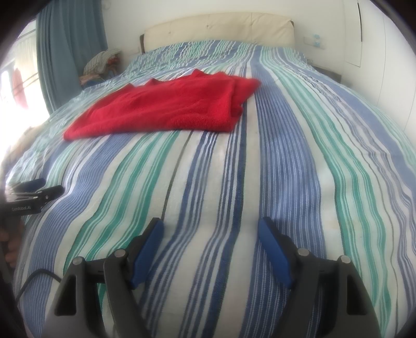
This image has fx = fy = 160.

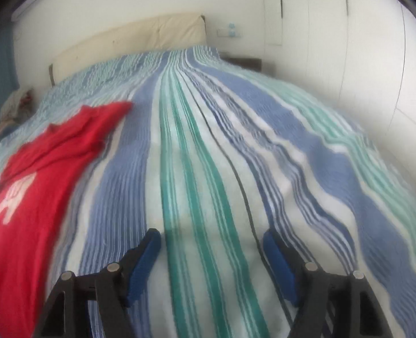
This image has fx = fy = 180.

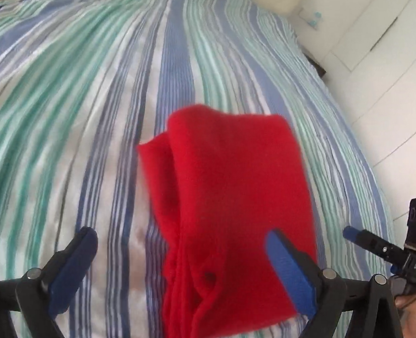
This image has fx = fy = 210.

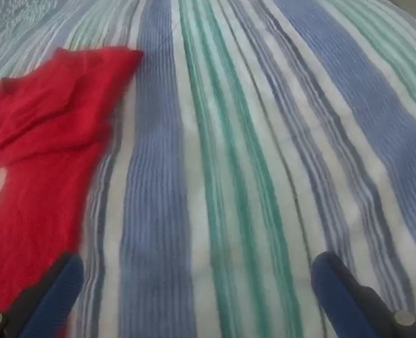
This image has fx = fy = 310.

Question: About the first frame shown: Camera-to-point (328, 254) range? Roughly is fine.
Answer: 3 inches

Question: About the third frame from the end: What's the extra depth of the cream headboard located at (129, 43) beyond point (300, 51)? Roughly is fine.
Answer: 7 inches

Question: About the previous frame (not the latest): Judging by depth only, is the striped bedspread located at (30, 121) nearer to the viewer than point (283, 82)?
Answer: Yes

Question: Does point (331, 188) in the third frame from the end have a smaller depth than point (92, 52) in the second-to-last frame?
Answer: Yes

